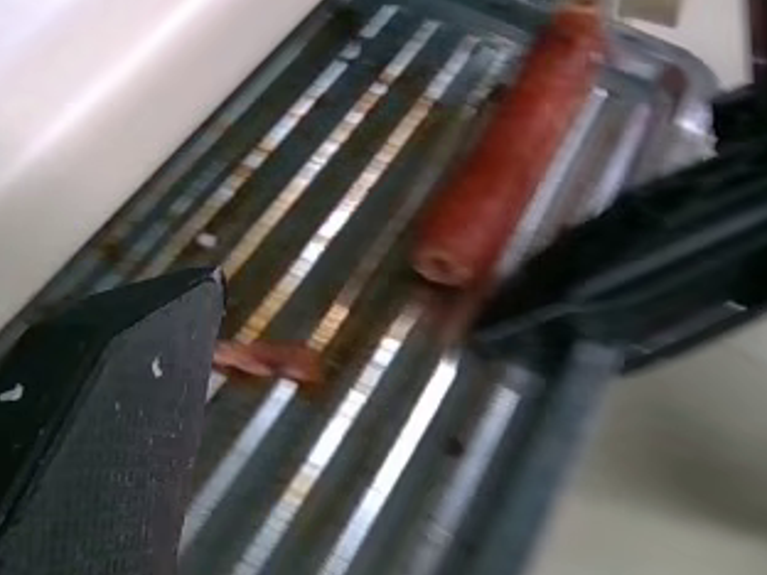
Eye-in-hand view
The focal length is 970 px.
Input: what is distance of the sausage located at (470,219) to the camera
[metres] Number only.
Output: 0.196
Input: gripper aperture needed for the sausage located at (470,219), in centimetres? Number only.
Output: 1.6
